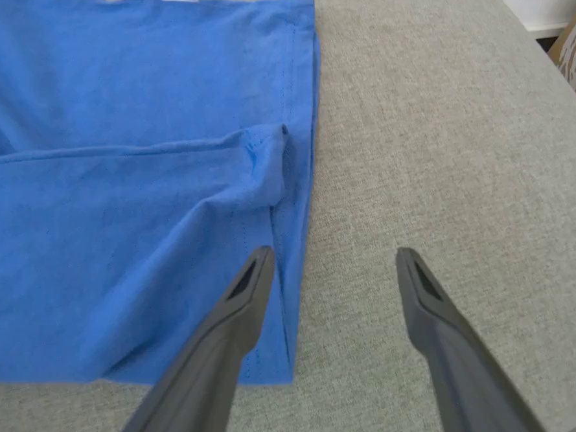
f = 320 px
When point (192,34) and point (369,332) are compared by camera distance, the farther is point (192,34).
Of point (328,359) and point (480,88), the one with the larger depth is point (480,88).
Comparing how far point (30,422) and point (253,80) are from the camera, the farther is point (253,80).
